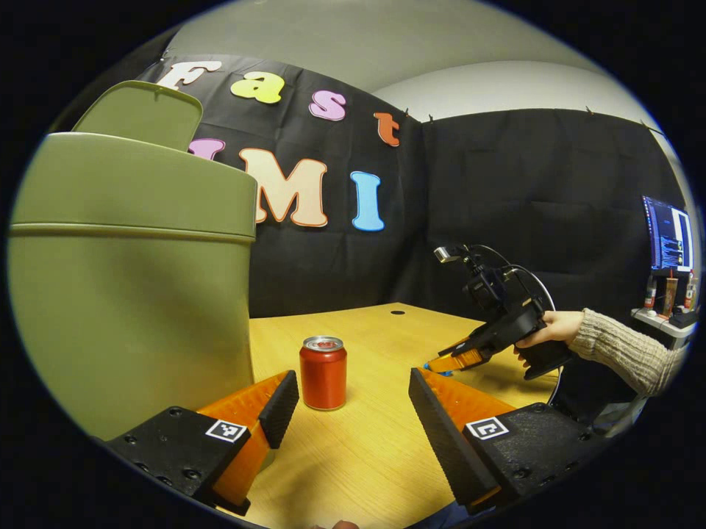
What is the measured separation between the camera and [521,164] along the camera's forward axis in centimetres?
77.2

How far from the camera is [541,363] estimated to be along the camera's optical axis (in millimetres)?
209

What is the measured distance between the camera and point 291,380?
125 mm

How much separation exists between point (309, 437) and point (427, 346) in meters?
0.357

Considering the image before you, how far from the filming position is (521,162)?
2.533 feet

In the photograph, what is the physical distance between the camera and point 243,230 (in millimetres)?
115

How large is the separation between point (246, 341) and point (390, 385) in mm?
250

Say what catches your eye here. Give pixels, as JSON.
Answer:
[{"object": "open-lidded garbage bin", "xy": [130, 287]}]

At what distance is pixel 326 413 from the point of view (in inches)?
8.54

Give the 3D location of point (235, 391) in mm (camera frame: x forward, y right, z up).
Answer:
(104, -67, -82)

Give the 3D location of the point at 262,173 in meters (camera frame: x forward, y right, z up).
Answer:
(0.659, -0.285, 0.332)

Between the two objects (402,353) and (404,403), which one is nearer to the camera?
(404,403)

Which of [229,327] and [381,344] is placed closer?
[229,327]

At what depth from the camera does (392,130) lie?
41.46 inches

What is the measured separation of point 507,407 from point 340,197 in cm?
86.2

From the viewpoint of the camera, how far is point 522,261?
2.449ft

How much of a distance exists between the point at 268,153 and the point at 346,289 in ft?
2.012

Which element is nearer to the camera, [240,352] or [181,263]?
[181,263]
